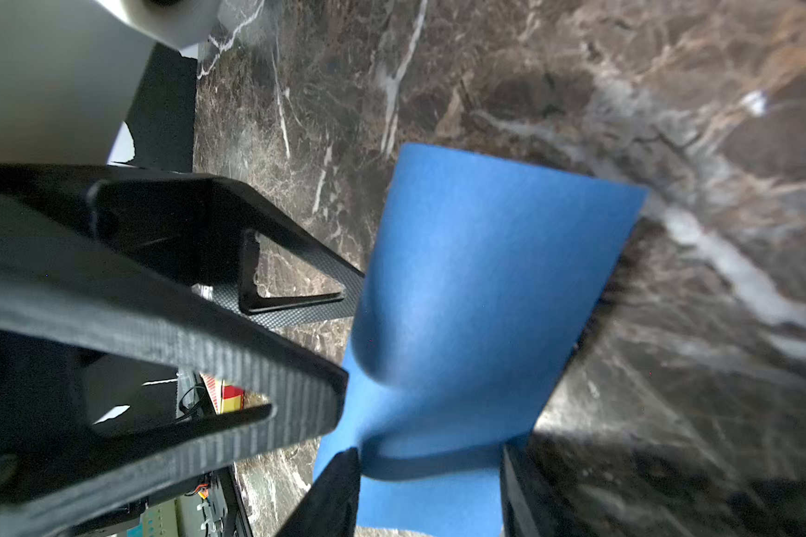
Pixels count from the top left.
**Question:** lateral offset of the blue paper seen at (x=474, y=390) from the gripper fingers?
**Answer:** 1.3 centimeters right.

